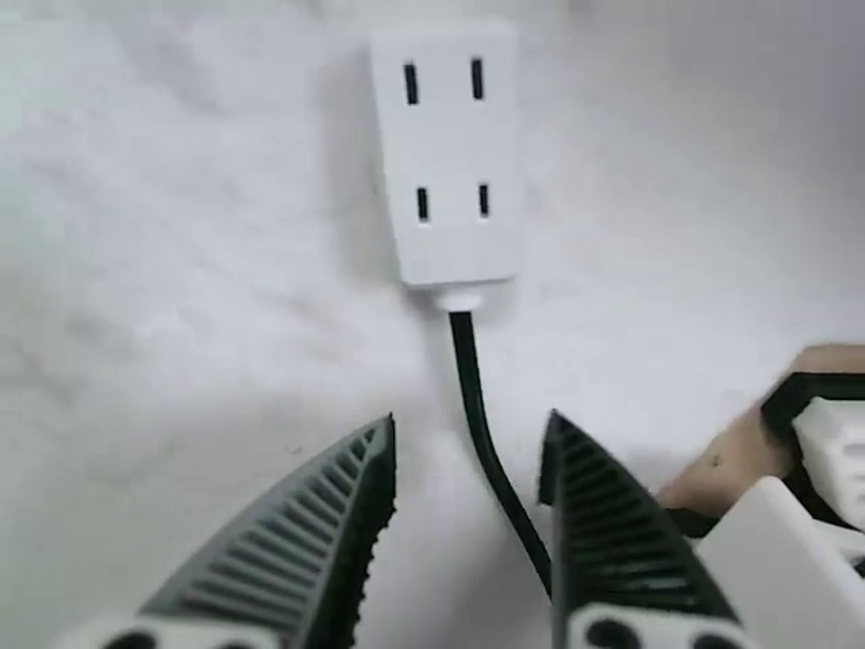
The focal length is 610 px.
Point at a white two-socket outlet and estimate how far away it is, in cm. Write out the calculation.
Location: (446, 81)
Edges: (442, 28), (462, 284)
Apparent size = sqrt((462 - 442)^2 + (284 - 28)^2) = 257 px
Physical size ≈ 5.4 cm
Distance = focal length * physical size / apparent size = 610 * 5.4 / 257 = 12.8 cm
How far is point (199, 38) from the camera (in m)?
0.126
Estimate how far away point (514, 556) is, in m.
0.187
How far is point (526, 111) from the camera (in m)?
0.134
